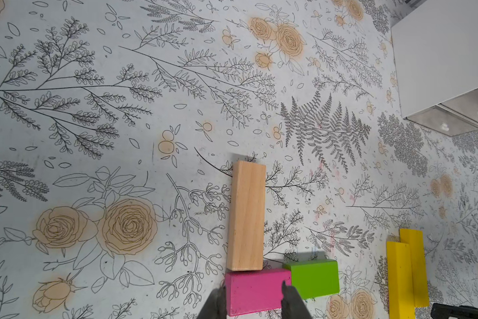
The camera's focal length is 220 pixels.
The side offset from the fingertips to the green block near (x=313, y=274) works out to 6.3 cm right.
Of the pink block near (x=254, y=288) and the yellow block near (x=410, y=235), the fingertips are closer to the pink block.
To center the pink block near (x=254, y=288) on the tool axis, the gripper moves 0.4 cm right and 7.9 cm down.
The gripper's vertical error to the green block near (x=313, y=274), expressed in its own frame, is 9.5 cm down.
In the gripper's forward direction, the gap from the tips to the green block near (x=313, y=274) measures 8.9 cm.
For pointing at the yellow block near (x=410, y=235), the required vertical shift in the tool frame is down.
